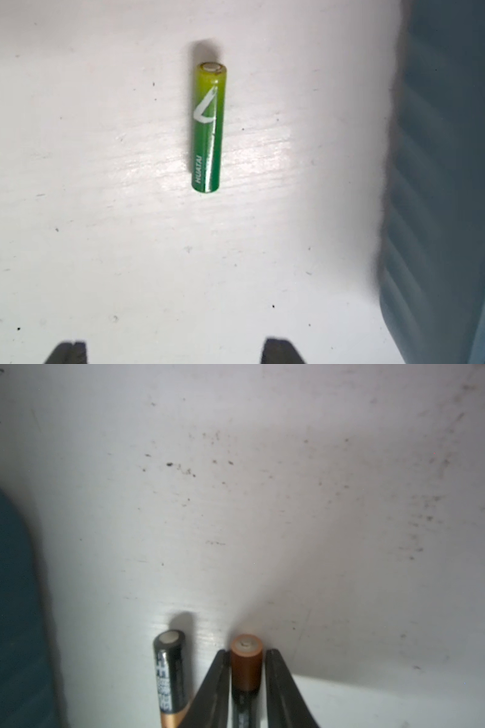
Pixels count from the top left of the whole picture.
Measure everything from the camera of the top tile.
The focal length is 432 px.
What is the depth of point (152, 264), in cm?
17.5
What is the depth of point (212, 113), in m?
0.138
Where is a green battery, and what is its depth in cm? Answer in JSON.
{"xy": [206, 128], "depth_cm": 14.0}
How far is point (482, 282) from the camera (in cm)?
10.8
